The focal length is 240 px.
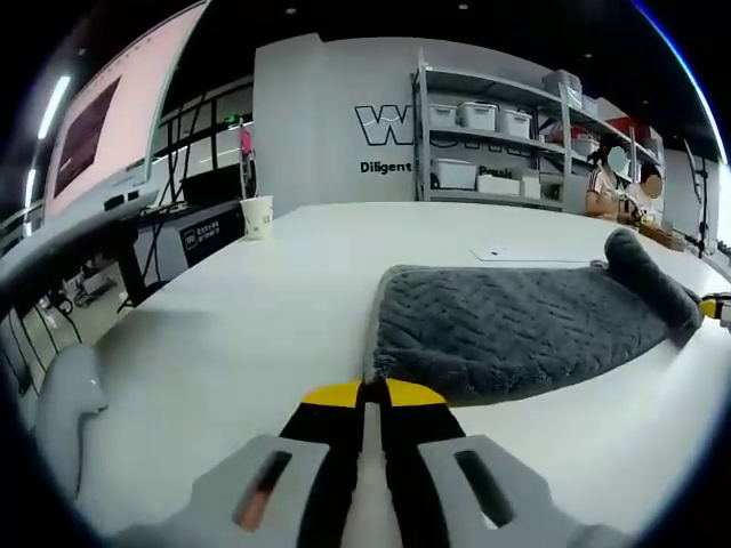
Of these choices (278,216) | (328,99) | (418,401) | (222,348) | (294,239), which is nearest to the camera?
(418,401)

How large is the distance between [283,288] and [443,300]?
168mm

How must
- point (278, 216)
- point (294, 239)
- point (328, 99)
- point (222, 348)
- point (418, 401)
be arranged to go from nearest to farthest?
1. point (418, 401)
2. point (222, 348)
3. point (294, 239)
4. point (328, 99)
5. point (278, 216)

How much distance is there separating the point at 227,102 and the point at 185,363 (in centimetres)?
396.5

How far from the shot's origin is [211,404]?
107 millimetres

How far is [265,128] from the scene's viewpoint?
208.5cm

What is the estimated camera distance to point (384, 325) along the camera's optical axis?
16.1 cm

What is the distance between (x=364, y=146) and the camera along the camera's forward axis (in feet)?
7.521

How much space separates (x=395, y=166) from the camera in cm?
236.8

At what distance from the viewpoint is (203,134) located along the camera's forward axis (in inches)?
101.96

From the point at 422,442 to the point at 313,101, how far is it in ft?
9.149

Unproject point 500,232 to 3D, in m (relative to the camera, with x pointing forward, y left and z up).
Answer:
(0.443, -0.271, 0.085)

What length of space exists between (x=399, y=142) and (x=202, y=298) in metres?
2.519

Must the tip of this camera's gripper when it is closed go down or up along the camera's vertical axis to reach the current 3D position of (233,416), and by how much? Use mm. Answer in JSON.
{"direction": "down", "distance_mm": 31}

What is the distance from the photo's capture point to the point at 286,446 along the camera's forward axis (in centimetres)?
6.2

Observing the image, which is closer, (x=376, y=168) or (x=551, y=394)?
(x=551, y=394)

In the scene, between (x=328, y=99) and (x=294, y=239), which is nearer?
(x=294, y=239)

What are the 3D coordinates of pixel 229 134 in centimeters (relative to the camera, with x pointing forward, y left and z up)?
(264.1, 205.4, 202.7)

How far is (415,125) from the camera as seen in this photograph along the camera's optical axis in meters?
2.154

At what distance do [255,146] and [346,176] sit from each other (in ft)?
3.570

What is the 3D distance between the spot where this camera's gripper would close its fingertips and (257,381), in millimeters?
72

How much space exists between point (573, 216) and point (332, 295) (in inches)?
43.26

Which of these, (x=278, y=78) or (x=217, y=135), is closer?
(x=278, y=78)

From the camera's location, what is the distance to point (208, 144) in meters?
2.669

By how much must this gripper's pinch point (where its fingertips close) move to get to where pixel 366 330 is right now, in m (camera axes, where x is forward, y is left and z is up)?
(0.058, 0.000, 0.006)

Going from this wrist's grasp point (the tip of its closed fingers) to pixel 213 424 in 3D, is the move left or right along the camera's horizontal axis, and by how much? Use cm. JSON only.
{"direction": "left", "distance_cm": 8.6}

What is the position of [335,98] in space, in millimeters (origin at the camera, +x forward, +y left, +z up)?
(2045, 367, 1843)
